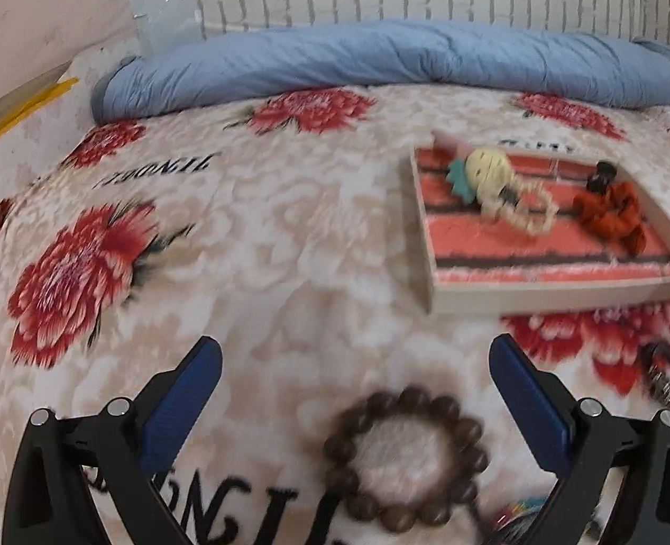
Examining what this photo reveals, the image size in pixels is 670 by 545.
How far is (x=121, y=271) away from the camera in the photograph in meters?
0.299

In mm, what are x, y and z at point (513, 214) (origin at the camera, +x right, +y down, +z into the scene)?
(168, -53, 273)

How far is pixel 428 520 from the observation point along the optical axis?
0.432ft

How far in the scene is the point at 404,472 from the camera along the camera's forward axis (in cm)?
16.3

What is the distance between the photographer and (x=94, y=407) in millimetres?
194

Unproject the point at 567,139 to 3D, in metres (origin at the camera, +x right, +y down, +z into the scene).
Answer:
(0.405, -0.225, 0.430)

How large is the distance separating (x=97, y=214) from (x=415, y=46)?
733 millimetres

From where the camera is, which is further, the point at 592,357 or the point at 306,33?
the point at 306,33

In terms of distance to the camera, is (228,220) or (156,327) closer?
(156,327)

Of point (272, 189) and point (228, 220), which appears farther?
point (272, 189)

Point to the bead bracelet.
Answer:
(407, 456)

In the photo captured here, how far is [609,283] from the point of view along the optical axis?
18.9cm

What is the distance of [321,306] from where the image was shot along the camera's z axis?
0.822ft

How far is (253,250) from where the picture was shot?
30.5 cm

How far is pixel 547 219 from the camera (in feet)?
0.902

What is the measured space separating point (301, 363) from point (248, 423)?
5.6cm

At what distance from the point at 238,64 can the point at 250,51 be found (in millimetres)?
51

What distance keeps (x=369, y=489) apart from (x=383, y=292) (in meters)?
0.148
